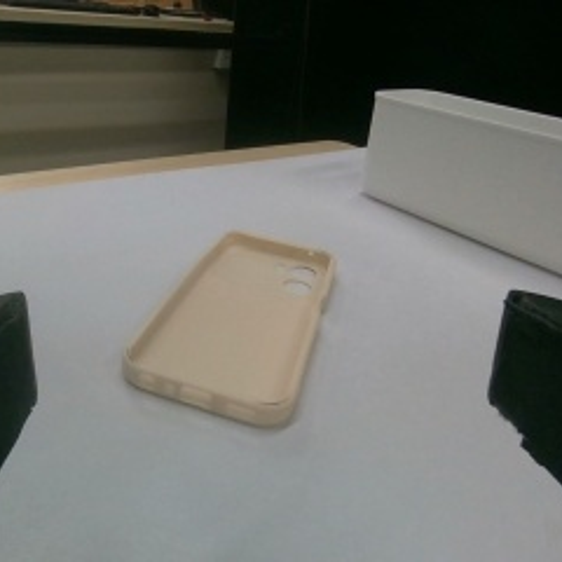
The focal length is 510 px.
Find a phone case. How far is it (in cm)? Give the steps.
Position in the image: (235, 326)
Edge pixels: (164, 302), (313, 345)
Apparent size = sqrt((313 - 164)^2 + (345 - 302)^2) = 155 px
Actual size: about 8.4 cm
Depth = focal length * actual size / apparent size = 510 * 8.4 / 155 = 27.6 cm
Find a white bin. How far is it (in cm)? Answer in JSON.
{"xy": [544, 186], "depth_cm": 36.2}
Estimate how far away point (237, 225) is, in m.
0.398
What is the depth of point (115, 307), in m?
0.285
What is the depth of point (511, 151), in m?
0.372
